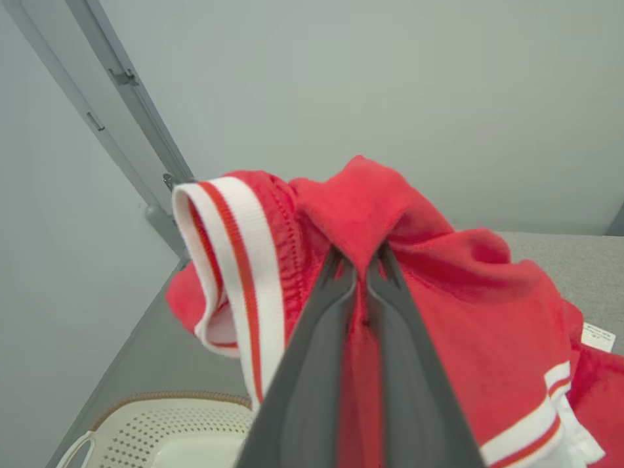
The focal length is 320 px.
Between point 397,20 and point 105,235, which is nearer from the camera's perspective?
point 397,20

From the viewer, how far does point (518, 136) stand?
0.51 metres

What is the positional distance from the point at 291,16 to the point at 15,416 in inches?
31.92

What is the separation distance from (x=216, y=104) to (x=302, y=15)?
261mm

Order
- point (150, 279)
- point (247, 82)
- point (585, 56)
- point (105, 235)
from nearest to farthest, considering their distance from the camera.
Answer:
point (585, 56) → point (247, 82) → point (105, 235) → point (150, 279)

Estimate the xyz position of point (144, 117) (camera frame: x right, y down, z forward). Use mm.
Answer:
(-371, -260, 741)

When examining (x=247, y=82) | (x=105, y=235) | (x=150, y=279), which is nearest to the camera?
(x=247, y=82)

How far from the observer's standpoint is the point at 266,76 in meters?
0.59

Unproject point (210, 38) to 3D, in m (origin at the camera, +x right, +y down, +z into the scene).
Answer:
(-0.180, -0.349, 0.573)

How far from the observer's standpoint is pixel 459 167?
583mm

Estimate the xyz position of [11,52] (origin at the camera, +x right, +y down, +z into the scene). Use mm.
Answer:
(-505, -305, 553)

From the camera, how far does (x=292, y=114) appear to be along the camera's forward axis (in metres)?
0.63

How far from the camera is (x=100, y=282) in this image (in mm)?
727

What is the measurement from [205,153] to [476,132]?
0.59m

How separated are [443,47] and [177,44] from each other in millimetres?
477

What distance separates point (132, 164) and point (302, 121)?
0.41 metres

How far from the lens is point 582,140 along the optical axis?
0.47 metres

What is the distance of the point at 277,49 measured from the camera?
0.55m

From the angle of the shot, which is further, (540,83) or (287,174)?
(287,174)

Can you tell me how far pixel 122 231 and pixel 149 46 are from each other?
0.39m

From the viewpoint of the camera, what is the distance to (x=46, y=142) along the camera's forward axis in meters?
0.61

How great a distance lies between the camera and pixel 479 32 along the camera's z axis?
42.5cm

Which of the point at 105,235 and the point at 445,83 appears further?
the point at 105,235
